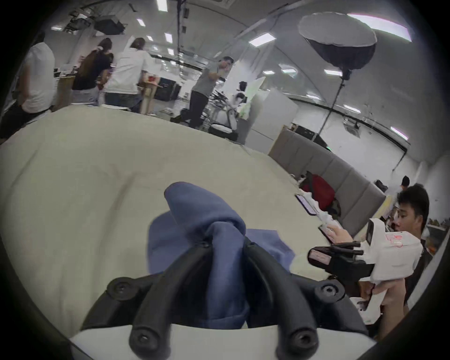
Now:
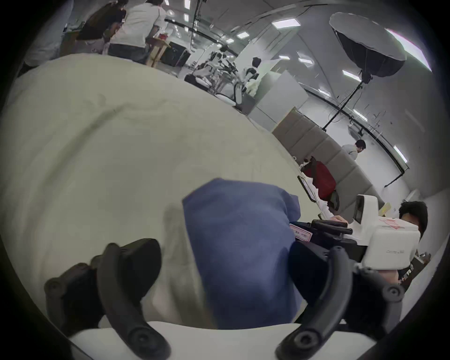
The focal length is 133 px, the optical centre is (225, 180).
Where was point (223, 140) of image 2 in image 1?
[218, 185]
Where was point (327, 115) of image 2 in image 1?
[321, 118]
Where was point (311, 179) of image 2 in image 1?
[309, 193]
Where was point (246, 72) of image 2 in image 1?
[235, 97]
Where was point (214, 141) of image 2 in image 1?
[210, 189]
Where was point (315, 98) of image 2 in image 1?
[306, 105]
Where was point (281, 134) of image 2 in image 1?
[276, 154]
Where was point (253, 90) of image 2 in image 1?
[245, 114]
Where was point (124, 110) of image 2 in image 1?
[137, 179]
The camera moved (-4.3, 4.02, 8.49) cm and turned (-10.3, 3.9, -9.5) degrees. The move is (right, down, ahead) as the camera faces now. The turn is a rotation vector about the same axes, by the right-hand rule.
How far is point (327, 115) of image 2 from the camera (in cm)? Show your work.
Match in image 1: (321, 118)
Lens distortion: too large to triangulate
Depth by eye ≈ 486.1 cm
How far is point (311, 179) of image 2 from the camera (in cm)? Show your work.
Match in image 1: (309, 193)
Lens distortion: too large to triangulate
Depth by eye ≈ 70.0 cm
